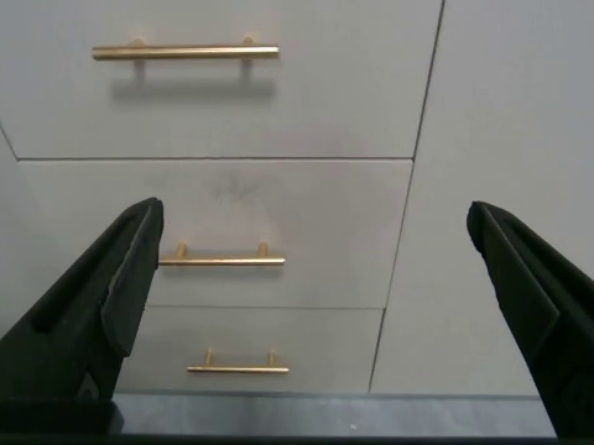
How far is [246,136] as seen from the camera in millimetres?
391

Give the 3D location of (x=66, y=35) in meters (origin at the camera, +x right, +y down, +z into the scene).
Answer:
(-0.191, -0.155, 0.326)

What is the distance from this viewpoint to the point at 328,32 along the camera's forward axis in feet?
1.084

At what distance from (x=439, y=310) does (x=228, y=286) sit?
30.0 centimetres

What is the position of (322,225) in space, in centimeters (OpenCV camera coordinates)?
(2.8, 0.4, 46.6)

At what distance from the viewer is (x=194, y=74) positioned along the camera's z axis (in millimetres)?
351

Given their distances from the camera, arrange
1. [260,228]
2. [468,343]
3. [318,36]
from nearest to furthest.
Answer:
[318,36], [260,228], [468,343]

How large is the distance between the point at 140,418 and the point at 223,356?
254 millimetres

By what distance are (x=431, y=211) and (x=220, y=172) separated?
23.6 cm

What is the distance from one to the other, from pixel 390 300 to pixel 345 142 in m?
0.261

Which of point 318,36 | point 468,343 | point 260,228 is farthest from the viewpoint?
point 468,343

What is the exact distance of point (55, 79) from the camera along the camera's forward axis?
0.350 metres

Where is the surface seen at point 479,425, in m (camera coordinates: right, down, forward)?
(0.330, 0.370, 0.735)

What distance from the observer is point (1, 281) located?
0.534 m

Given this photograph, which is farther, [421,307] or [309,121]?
[421,307]

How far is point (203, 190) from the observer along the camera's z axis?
430mm

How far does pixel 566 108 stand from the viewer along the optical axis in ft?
1.235

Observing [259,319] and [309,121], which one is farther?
[259,319]

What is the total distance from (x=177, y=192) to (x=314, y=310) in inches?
10.33

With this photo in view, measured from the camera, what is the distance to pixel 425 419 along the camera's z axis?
2.441ft

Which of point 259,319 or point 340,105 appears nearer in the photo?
point 340,105

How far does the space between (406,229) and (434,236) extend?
38 millimetres

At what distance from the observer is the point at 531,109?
37.7 centimetres
